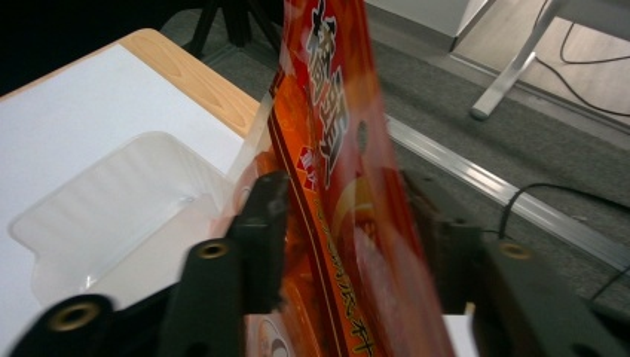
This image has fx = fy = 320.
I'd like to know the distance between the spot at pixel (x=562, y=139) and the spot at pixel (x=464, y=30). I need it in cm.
Straight line: 62.5 centimetres.
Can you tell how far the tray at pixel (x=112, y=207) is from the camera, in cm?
Close to 27.5 centimetres.
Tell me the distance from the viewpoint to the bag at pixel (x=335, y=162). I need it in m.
Looks like 0.095 metres.
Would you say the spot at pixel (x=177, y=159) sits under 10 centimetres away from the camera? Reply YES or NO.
NO
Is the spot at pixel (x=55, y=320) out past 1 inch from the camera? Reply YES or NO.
YES
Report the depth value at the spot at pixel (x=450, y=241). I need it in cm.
It's 7.1 centimetres away.
